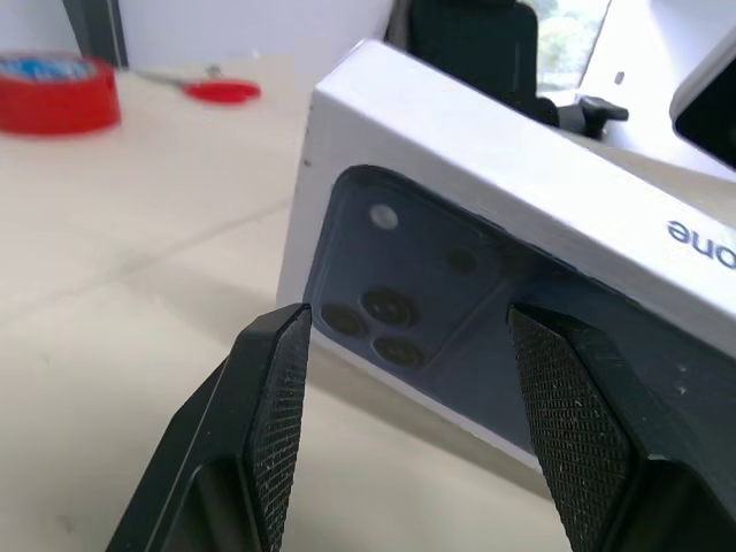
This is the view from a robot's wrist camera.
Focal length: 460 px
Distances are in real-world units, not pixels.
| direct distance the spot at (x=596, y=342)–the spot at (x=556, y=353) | 0.7 centimetres |
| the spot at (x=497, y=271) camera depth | 10.5 centimetres |
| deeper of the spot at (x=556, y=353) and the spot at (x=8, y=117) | the spot at (x=8, y=117) |
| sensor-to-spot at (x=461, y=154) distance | 9.7 centimetres |
